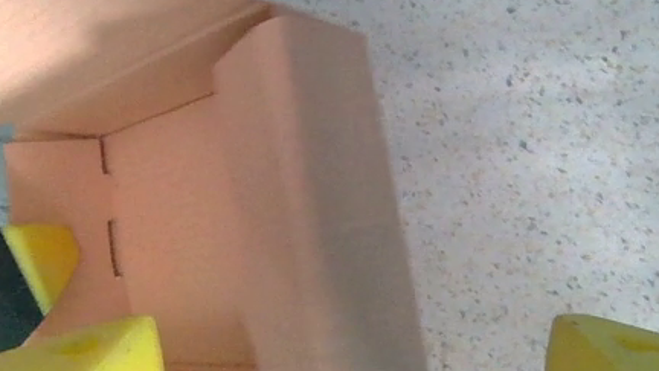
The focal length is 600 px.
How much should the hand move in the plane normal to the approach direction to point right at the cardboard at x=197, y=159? Left 6cm / down 4cm
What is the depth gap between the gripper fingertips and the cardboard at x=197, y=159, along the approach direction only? 12cm
